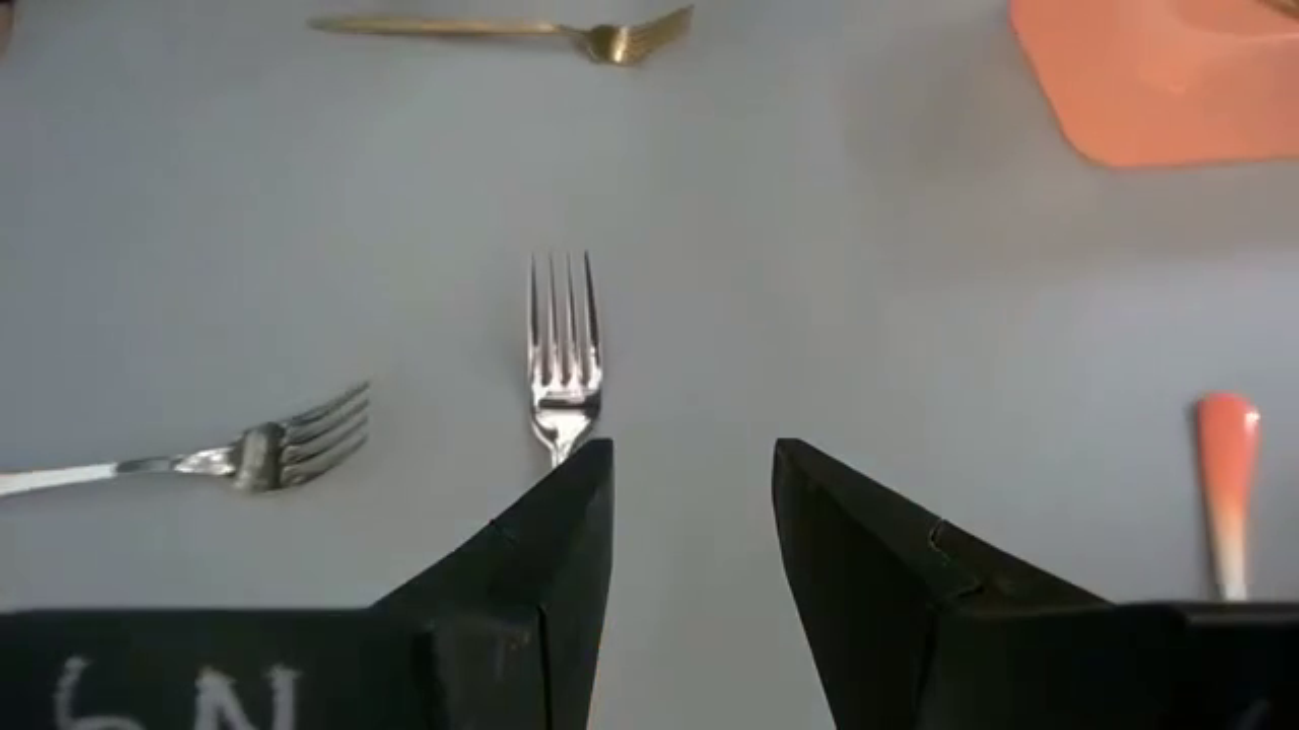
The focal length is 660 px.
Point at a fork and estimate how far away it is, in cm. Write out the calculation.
Location: (565, 353)
Edges: (528, 359), (601, 359)
Apparent size = 601 - 528 = 73 px
Actual size ≈ 2.5 cm
Depth = focal length × actual size / apparent size = 660 × 2.5 / 73 = 22.6 cm
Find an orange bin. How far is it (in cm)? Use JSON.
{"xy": [1166, 71], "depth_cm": 22.8}
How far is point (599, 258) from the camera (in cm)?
24.6
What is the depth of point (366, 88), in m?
0.286
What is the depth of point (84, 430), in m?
0.217
